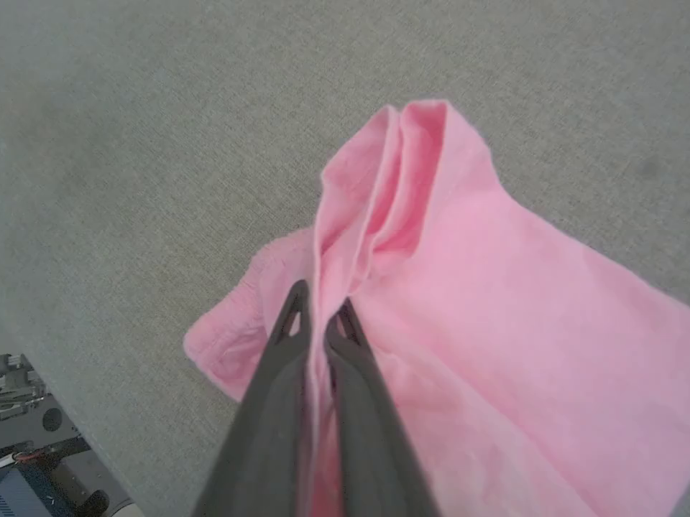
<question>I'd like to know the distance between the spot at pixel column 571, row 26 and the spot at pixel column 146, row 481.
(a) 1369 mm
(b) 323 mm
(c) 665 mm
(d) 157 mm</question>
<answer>b</answer>
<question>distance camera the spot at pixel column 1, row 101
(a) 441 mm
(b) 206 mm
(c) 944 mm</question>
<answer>b</answer>
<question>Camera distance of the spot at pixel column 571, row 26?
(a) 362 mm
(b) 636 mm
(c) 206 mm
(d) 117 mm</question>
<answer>c</answer>
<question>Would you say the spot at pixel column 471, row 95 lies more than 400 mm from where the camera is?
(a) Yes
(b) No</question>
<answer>b</answer>
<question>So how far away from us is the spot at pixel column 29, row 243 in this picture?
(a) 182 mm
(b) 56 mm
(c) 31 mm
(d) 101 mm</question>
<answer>a</answer>
